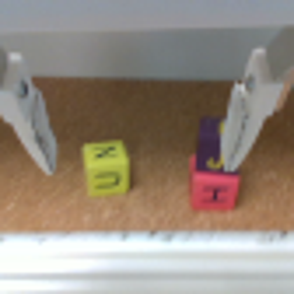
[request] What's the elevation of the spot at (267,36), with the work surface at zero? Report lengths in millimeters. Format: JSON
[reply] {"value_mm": 56}
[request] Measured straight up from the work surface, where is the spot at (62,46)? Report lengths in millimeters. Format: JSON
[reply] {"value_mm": 38}
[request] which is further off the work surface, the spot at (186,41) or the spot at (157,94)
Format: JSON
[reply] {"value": "spot at (186,41)"}
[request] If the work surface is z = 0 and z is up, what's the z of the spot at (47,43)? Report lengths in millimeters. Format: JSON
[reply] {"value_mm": 41}
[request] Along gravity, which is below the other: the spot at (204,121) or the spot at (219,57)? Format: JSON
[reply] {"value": "spot at (219,57)"}
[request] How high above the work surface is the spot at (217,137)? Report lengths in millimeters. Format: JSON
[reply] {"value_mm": 69}
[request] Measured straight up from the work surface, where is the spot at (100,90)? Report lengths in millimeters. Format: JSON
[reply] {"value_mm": 0}
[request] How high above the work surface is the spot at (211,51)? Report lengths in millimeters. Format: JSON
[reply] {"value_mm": 35}
